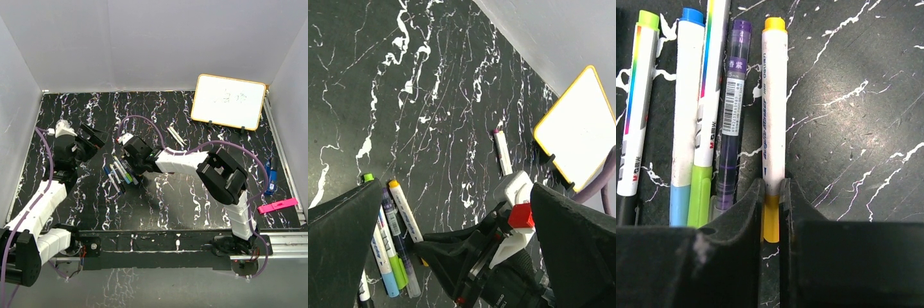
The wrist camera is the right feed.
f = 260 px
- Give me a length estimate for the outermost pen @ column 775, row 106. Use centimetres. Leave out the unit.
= 12.3
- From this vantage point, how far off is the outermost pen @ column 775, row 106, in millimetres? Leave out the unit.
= 131
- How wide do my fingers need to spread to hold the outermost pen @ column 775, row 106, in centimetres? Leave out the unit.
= 1.2
